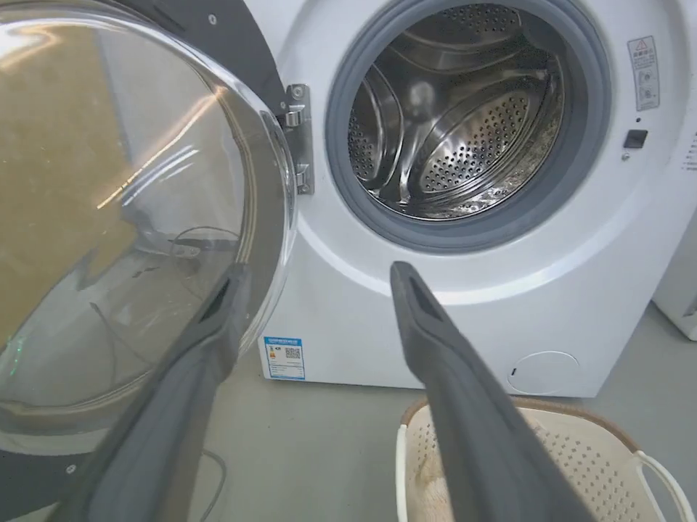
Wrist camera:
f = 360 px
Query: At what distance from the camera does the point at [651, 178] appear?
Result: It's about 45 centimetres away.
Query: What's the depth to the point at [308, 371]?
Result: About 67 centimetres from the camera.
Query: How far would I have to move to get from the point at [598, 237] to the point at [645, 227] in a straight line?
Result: roughly 5 centimetres
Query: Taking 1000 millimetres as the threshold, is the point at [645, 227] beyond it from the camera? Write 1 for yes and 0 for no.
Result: 0
